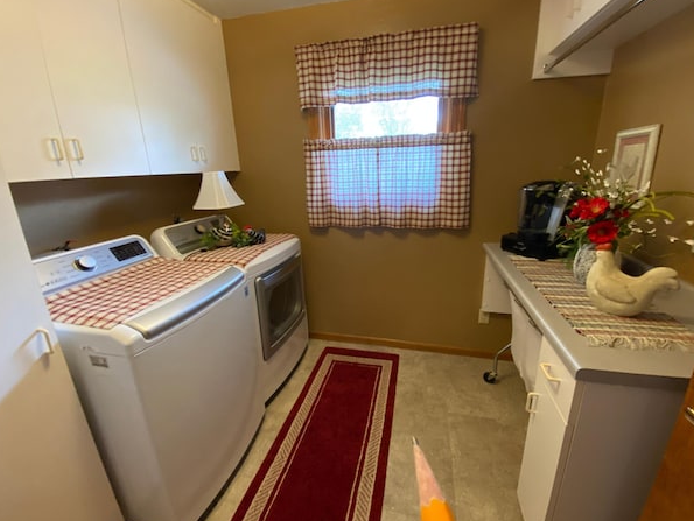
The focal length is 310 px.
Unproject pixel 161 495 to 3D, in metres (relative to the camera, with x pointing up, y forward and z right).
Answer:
(-0.86, 1.18, -0.68)

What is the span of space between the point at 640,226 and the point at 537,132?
810 millimetres

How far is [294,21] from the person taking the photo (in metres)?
2.02

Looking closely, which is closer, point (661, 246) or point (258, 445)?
point (661, 246)

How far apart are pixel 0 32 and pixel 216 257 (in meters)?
1.12

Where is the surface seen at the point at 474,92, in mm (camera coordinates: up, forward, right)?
(993, 1829, 751)

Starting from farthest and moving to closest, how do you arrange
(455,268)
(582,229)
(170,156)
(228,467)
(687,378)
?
1. (455,268)
2. (170,156)
3. (228,467)
4. (582,229)
5. (687,378)

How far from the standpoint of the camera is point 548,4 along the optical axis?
63.1 inches

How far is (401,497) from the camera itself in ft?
4.66

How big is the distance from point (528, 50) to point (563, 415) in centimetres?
189

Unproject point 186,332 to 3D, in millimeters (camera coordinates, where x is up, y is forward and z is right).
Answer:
(-265, 1171, -593)

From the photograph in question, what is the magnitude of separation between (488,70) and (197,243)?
2.06 m

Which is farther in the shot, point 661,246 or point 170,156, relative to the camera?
point 170,156

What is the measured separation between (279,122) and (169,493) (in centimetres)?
212

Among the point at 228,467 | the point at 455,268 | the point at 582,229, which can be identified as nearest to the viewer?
the point at 582,229

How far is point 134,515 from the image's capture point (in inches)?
50.5

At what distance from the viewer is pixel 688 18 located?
1.12m

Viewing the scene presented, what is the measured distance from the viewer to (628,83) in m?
1.50

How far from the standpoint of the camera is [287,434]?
1752 mm

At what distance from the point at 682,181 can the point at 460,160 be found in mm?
1006

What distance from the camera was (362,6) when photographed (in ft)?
6.19

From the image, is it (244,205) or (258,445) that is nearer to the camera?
(258,445)

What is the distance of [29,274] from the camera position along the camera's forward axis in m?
0.95
